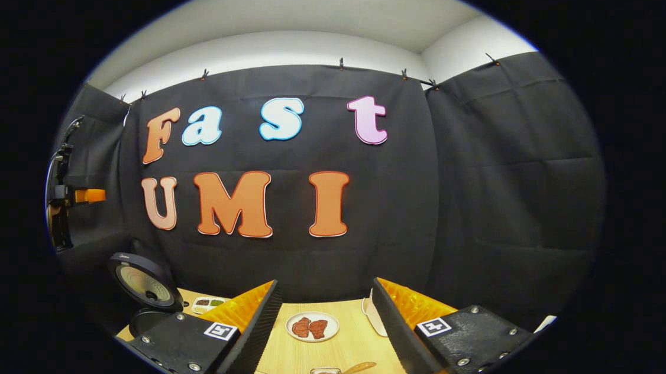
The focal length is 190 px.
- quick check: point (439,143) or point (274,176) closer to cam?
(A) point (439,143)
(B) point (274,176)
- (B)
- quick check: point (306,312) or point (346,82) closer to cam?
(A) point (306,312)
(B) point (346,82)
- (A)
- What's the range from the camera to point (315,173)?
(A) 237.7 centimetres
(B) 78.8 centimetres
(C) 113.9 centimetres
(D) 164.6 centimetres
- (B)
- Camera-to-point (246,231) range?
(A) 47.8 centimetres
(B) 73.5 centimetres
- (B)
